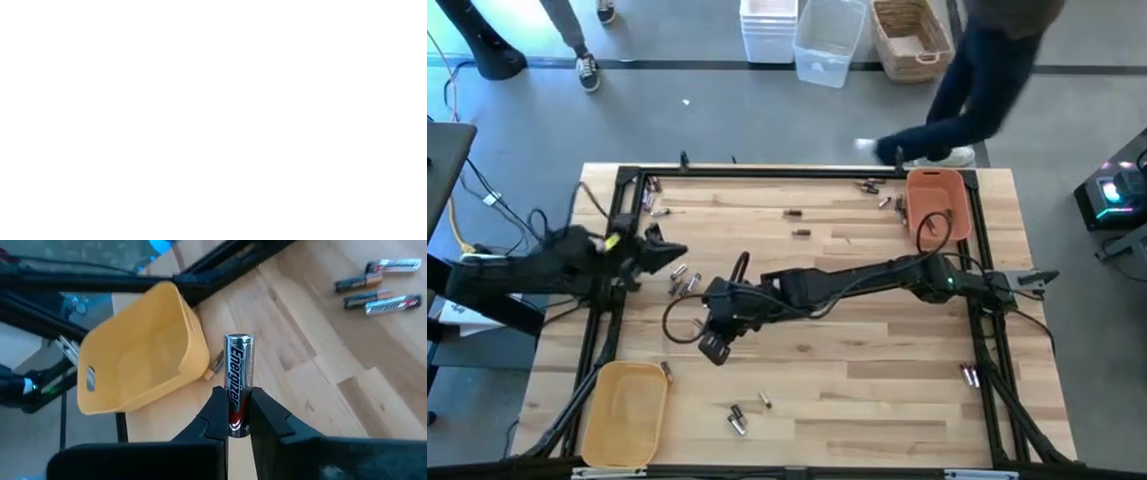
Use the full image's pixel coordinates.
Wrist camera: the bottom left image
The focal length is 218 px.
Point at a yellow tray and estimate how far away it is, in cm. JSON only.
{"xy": [137, 366], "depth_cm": 39.7}
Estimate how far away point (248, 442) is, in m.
0.268
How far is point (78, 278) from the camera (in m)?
0.279
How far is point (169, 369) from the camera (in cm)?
36.2
